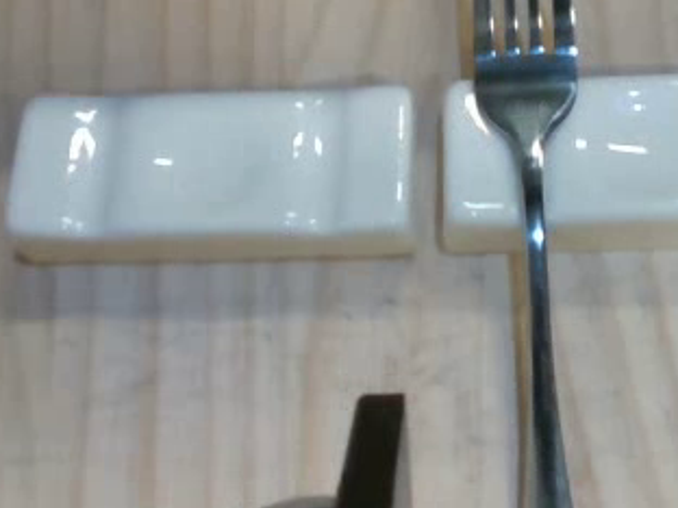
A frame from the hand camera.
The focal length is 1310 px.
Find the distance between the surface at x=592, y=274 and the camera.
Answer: About 13.3 in.
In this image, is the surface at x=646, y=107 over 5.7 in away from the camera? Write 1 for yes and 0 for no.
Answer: 1
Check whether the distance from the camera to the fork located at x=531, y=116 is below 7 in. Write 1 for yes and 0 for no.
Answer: 0
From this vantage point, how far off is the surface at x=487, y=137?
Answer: About 13.0 in.
